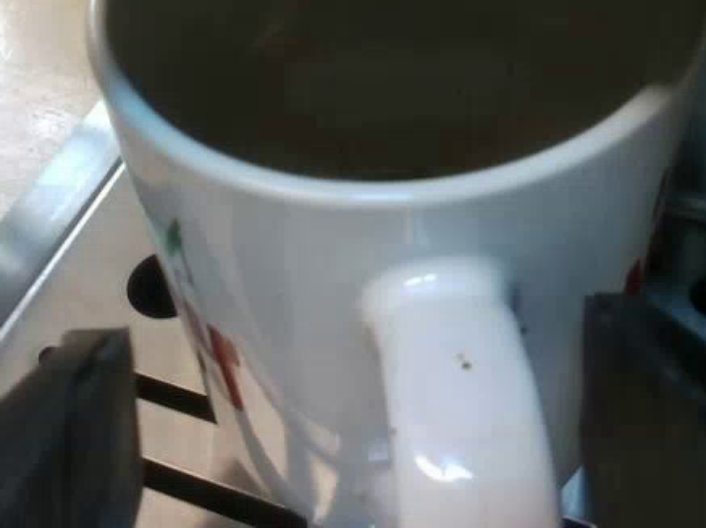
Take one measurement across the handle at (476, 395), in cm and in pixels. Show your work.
Real size: about 1.6 cm
Endpoints: (384, 408), (535, 388)
Size in the image = sqrt((535 - 384)^2 + (408 - 388)^2) = 152 px
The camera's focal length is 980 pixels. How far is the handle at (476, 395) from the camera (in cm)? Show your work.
Distance = focal length * real size / size in the image = 980 * 1.6 / 152 = 10.3 cm
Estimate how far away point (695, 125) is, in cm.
19.8
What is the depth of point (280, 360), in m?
0.13
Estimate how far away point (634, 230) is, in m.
0.13
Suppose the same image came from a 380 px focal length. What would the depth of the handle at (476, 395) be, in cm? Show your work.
Distance = focal length * real size / size in the image = 380 * 1.6 / 152 = 4.0 cm
